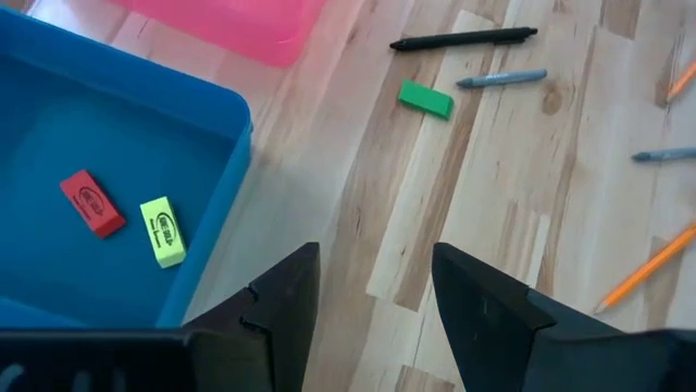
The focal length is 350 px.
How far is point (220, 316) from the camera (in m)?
0.06
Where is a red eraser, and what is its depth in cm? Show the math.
Location: (92, 201)
Endpoints: (71, 175), (114, 232)
Span in the image = sqrt((114 - 71)**2 + (232 - 175)**2) = 71 px
Real span ~ 5.2 cm
Depth = focal length * real span / span in the image = 350 * 5.2 / 71 = 25.6 cm
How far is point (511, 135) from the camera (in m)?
0.31
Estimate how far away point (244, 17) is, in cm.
28.1
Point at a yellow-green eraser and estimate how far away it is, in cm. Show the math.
Location: (161, 231)
Endpoints: (153, 199), (174, 265)
Span in the image = sqrt((174 - 153)**2 + (265 - 199)**2) = 69 px
Real span ~ 5.1 cm
Depth = focal length * real span / span in the image = 350 * 5.1 / 69 = 25.9 cm
